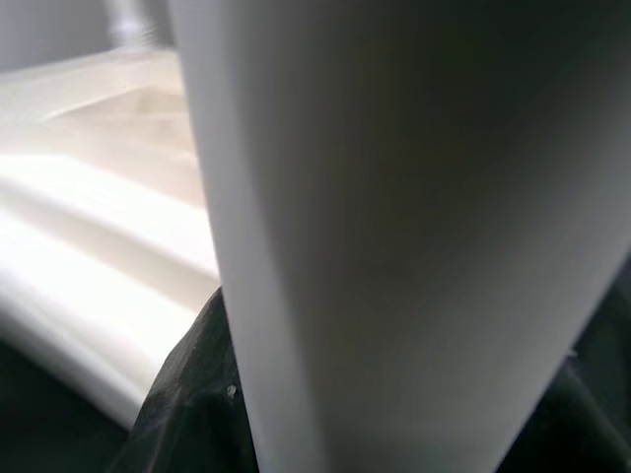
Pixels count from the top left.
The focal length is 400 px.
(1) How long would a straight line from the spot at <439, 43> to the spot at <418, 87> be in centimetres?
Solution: 0.5 cm
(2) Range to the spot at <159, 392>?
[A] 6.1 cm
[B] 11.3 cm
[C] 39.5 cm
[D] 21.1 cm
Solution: A
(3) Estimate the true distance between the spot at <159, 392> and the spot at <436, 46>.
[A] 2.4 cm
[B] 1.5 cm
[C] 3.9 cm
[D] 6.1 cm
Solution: D
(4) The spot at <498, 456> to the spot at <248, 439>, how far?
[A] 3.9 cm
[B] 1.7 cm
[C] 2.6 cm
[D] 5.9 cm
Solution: A
